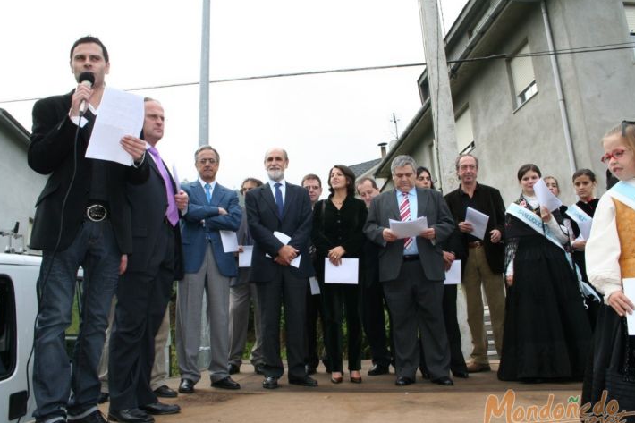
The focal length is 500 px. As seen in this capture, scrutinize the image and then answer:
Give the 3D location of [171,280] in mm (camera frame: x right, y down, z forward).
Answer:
(-1044, 492, 3569)

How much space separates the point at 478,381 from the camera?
179 inches

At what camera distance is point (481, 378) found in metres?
4.73

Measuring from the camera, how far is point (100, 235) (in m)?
2.69

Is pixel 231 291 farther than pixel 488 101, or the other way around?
pixel 488 101

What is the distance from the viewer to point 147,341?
330 centimetres

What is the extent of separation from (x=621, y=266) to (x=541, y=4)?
916 centimetres

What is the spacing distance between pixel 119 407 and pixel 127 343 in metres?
0.35

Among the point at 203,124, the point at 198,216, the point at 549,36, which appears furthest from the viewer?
the point at 549,36

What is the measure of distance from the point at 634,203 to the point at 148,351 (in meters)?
2.96

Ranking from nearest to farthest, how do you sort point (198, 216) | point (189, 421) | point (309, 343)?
point (189, 421), point (198, 216), point (309, 343)

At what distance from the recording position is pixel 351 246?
4709mm

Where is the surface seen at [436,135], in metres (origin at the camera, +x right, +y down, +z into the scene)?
(1.60, -1.02, 6.75)

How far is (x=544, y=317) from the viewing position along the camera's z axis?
4.44m

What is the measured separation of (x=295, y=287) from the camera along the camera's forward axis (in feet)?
14.7

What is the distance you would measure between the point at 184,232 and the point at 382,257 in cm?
182

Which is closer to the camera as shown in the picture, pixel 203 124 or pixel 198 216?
pixel 198 216

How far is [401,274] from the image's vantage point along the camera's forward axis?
4578 mm

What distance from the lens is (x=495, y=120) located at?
39.9ft

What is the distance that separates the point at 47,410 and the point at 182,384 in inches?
73.8

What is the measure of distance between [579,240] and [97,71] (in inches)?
167

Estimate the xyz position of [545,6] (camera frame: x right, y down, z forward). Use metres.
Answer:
(4.47, -4.02, 9.85)
